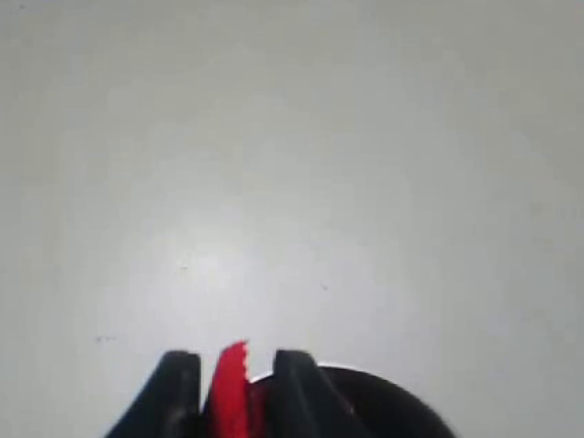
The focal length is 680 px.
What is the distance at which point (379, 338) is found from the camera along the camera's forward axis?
24.1cm

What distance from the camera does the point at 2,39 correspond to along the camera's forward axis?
0.406 meters

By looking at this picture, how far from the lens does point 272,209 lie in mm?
285

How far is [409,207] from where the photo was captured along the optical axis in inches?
10.83

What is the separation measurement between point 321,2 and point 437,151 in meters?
0.129

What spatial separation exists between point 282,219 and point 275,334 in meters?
0.054

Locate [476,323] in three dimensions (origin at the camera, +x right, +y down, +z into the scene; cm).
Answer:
(6.2, 3.6, 23.9)

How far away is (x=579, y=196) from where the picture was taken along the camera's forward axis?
265 mm

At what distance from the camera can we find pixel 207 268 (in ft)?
0.891

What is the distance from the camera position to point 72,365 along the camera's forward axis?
0.829 ft

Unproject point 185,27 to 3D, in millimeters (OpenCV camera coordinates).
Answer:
(-60, -108, 382)

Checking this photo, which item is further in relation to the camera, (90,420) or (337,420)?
(90,420)

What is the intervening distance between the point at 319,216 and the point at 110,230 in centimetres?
9.1

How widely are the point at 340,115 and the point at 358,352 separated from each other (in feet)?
0.395

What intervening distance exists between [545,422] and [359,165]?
12.5cm

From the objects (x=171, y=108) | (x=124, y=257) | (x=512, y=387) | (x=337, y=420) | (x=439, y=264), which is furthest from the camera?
(x=171, y=108)

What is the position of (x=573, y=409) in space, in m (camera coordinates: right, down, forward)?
(0.085, 0.058, 0.216)

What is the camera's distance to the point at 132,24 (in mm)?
392

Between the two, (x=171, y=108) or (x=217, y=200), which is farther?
(x=171, y=108)

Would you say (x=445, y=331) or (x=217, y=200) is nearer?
(x=445, y=331)

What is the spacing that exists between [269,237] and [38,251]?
103 millimetres

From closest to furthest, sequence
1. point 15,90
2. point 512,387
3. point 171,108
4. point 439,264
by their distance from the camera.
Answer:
1. point 512,387
2. point 439,264
3. point 171,108
4. point 15,90

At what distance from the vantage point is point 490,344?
0.765 ft
